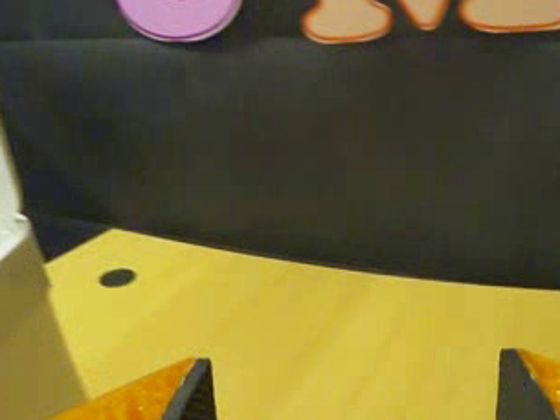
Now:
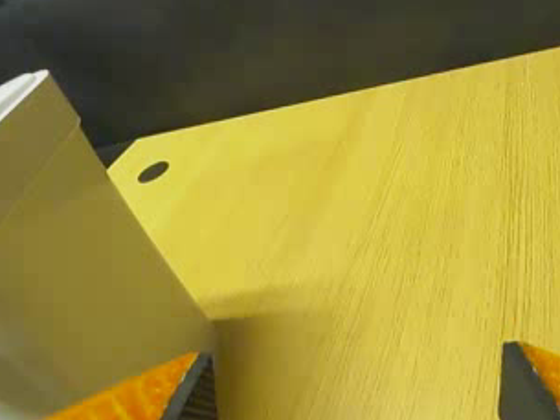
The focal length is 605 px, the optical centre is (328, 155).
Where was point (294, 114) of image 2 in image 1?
[274, 276]
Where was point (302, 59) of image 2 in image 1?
[304, 218]
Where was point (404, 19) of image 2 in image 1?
[427, 213]
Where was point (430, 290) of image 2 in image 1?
out of view
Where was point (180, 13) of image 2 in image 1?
[197, 127]
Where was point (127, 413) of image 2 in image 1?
on the gripper
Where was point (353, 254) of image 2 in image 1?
out of view
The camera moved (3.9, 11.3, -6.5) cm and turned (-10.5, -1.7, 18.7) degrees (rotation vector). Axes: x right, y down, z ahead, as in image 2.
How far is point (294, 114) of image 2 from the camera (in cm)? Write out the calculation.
In image 1: (274, 276)
Lens distortion: too large to triangulate
Depth: about 86.1 cm
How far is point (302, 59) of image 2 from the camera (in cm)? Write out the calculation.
In image 1: (304, 218)
Lens distortion: too large to triangulate
Depth: about 89.4 cm
